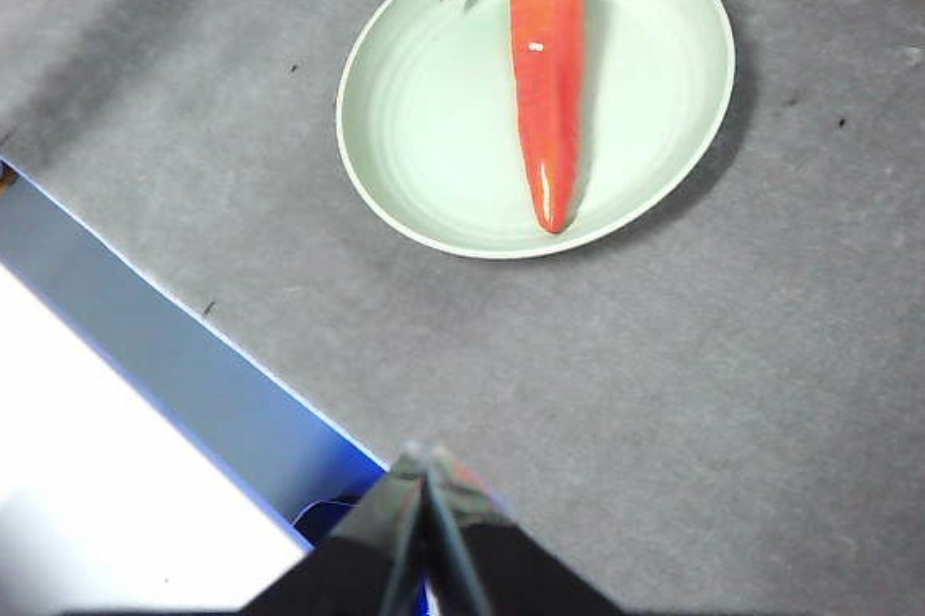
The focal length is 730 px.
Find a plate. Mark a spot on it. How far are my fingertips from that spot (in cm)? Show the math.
Where the fingertips would meet: at (426, 468), depth ≈ 13.4 cm
Plate: at (425, 95), depth ≈ 41.1 cm
Ahead = object depth − fingertip depth = 41.1 − 13.4 = 27.7 cm
Right of the fingertips ≈ 0.0 cm
Down from the fingertips ≈ -15.4 cm
Distance = √(ahead² + right² + down²) = √(27.7² + 0.0² + (-15.4)²) = 31.7 cm
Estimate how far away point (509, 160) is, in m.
0.380
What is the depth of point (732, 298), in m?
0.327
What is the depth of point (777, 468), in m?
0.299
